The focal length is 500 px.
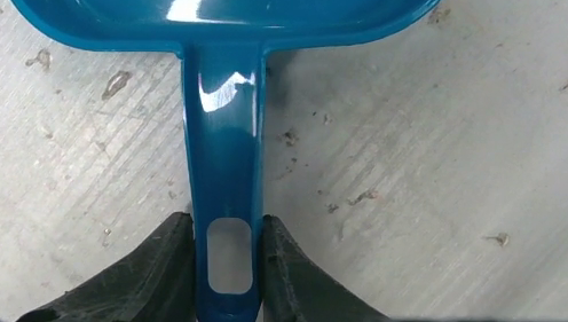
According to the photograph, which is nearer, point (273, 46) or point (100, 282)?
point (100, 282)

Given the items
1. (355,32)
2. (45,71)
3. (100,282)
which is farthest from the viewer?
(45,71)

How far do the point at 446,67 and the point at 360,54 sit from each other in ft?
0.082

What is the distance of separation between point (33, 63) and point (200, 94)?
0.058 metres

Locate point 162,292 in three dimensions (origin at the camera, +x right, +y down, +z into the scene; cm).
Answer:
(-2.2, 2.4, 8.9)

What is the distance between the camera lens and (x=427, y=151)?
0.151m

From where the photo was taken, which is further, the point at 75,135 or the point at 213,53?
the point at 75,135

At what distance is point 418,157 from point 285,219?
0.044 m

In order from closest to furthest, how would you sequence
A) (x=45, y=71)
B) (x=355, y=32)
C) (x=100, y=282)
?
(x=100, y=282) → (x=355, y=32) → (x=45, y=71)

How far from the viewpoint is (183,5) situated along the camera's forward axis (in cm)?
13.5

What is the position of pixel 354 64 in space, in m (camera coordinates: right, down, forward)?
(0.020, -0.028, 0.147)

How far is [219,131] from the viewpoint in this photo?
5.08 inches

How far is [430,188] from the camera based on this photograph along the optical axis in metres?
0.153

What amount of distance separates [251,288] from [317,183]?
0.127 ft

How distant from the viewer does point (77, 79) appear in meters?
0.145

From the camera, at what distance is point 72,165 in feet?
0.492

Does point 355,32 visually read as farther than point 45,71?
No

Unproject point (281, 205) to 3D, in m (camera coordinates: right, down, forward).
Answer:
(-0.001, 0.014, 0.153)

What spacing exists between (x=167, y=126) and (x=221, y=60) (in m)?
0.034

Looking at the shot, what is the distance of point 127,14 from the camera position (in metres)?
0.135

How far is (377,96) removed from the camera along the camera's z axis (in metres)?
0.148

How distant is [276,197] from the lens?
0.501 ft

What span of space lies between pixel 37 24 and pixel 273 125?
0.069 meters
